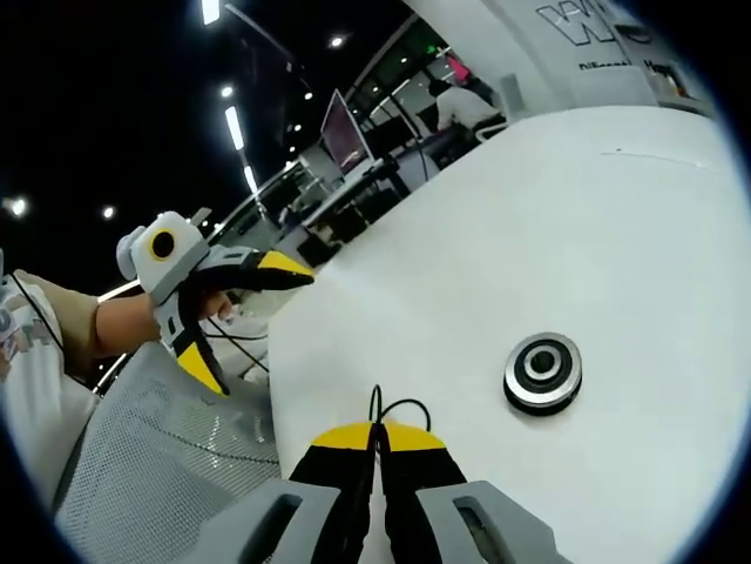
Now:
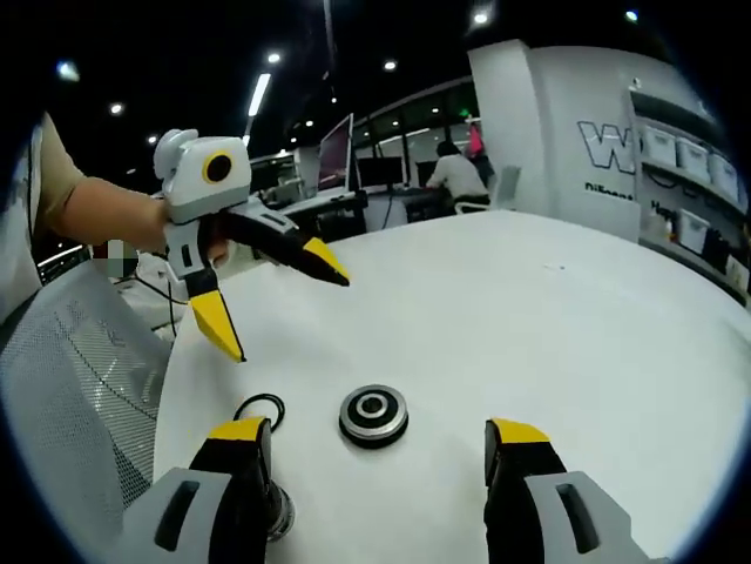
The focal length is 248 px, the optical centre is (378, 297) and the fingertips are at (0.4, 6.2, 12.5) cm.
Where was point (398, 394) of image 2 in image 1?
[569, 341]
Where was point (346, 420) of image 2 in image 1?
[515, 386]
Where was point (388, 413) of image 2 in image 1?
[563, 369]
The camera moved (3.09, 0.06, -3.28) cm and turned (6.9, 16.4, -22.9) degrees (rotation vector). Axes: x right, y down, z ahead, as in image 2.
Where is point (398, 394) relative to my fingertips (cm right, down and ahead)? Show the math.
Same point in image 1: (569, 341)
Lens distortion: too large to triangulate
Depth by eye ≈ 15.0 cm
Right of the camera ≈ 1.3 cm
Down from the camera ≈ 6.2 cm
From the fingertips = (right, down, depth) − fingertips = (1.3, 6.2, 15.0) − (0.4, 6.2, 12.5) = (0.9, 0.0, 2.5) cm
Would closing now pinch that exact spot? no
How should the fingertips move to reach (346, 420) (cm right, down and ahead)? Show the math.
Same point in image 1: (515, 386)
Lens distortion: too large to triangulate
Depth by eye ≈ 13.5 cm
Right of the camera ≈ -1.9 cm
Down from the camera ≈ 7.3 cm
From the fingertips = (right, down, depth) − fingertips = (-1.9, 7.3, 13.5) − (0.4, 6.2, 12.5) = (-2.3, 1.1, 1.0) cm
Would closing now pinch that exact spot? maybe
